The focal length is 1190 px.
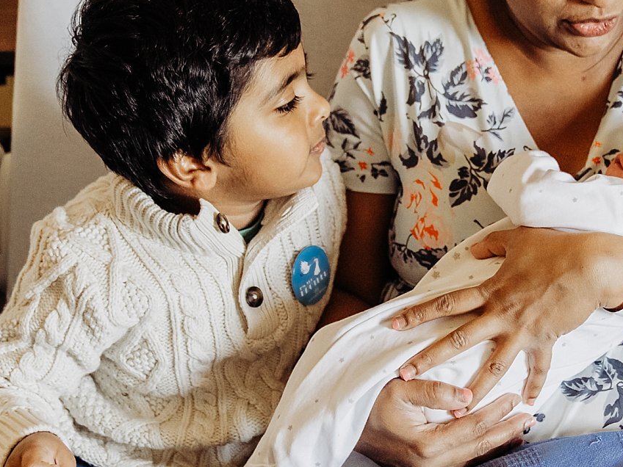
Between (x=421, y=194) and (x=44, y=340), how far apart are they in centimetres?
45

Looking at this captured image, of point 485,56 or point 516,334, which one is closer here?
point 516,334

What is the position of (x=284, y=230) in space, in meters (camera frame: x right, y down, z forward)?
(-0.03, 0.00, 1.33)

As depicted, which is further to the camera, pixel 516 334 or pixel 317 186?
pixel 317 186

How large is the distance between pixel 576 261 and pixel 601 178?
9 centimetres

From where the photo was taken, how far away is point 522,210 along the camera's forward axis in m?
1.19

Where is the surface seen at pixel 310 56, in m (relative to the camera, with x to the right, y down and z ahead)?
(0.00, -0.24, 1.64)

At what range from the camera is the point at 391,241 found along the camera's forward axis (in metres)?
1.46

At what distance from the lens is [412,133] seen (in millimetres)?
1408

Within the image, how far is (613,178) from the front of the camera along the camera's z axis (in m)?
1.19

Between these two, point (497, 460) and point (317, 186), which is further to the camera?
point (317, 186)

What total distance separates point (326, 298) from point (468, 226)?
19cm

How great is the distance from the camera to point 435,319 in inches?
46.9

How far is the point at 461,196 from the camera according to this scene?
54.5 inches

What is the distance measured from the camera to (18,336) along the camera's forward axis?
1.30m

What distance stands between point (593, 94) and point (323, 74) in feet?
1.38

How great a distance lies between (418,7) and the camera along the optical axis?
1.43 m

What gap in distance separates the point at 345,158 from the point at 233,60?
0.98 ft

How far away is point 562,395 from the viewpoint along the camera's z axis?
1254 mm

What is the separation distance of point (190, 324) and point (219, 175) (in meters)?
0.16

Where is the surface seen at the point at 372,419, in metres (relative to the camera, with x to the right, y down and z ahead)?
(0.06, 0.19, 1.20)
